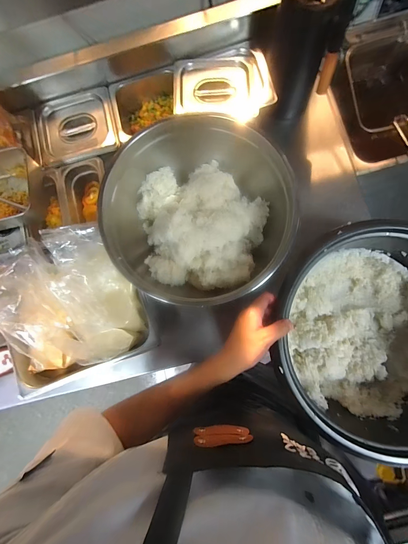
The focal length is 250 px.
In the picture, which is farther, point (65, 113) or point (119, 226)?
point (65, 113)

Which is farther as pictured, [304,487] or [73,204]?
[73,204]

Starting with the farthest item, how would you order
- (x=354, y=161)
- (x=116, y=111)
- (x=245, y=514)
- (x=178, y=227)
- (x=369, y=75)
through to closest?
(x=369, y=75)
(x=354, y=161)
(x=116, y=111)
(x=178, y=227)
(x=245, y=514)

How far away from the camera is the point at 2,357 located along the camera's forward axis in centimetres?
58.4

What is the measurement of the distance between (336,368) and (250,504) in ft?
1.16

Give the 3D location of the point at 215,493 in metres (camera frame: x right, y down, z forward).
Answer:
(0.011, 0.206, 0.236)

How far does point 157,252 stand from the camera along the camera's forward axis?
559 mm

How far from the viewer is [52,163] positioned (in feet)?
1.86

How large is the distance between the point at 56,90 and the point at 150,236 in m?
0.41

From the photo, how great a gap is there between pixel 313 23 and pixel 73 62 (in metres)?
0.49

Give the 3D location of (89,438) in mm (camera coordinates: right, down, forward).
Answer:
(-147, 215, 326)

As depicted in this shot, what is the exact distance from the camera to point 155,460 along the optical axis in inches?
10.57

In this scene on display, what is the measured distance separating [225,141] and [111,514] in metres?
0.64

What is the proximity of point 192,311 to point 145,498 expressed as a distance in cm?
39.4

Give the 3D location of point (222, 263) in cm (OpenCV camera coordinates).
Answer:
(3.8, -1.8, 51.9)

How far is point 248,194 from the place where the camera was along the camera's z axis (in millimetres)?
578

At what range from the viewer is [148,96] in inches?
24.92

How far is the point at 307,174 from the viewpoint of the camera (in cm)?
60.4

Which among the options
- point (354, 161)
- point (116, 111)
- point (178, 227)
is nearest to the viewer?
point (178, 227)

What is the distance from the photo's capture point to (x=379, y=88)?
0.75m

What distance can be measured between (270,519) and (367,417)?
1.184 feet

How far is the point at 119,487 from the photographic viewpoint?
0.23 m

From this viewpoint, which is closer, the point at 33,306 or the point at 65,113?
the point at 33,306
